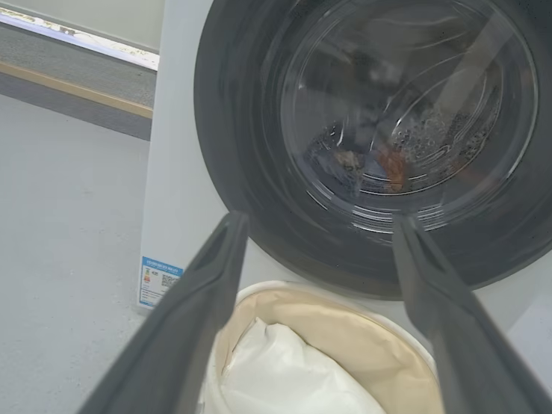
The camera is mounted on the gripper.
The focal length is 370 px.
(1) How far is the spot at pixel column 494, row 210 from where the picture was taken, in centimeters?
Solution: around 43.2cm
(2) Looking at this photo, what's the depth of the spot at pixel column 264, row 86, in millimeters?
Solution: around 427mm
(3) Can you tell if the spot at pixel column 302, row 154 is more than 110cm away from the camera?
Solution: no
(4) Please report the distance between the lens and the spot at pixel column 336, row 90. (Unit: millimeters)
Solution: around 445mm
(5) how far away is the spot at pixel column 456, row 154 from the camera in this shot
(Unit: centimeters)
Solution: around 46.1cm
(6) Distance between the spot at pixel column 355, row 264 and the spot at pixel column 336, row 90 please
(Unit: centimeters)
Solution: around 22.8cm
